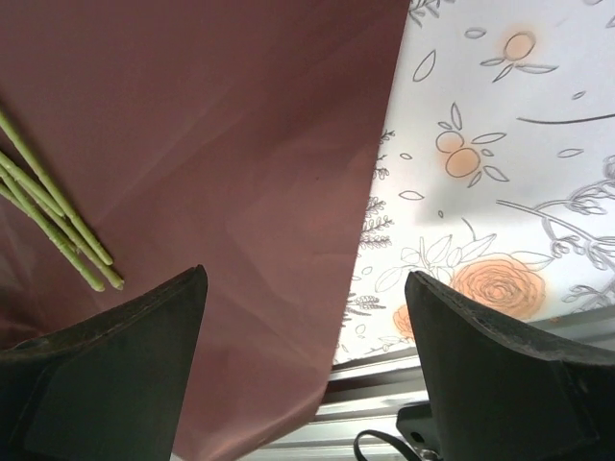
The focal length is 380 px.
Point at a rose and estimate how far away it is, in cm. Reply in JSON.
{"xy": [498, 282], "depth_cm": 16.9}
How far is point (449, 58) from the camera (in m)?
0.13
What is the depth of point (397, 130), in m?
0.15
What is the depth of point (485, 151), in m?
0.14
